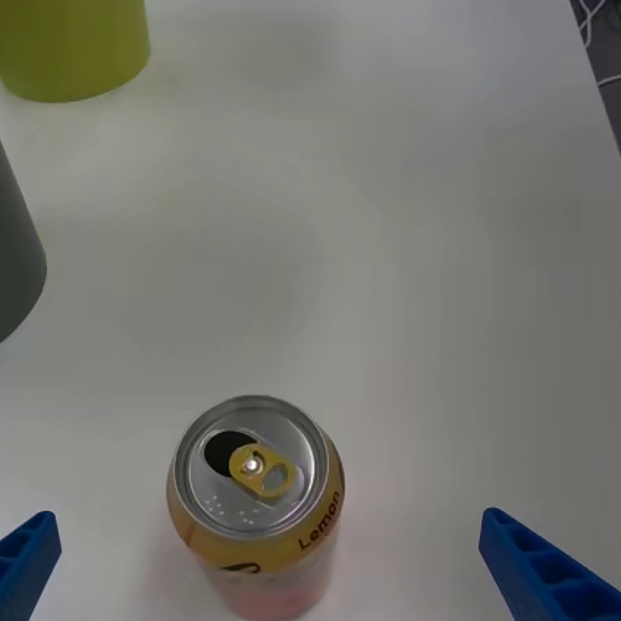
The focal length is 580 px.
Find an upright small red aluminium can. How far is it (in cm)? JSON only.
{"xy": [254, 507], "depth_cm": 19.3}
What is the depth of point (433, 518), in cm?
31.5
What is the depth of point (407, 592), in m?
0.294
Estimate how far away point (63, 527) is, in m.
0.321
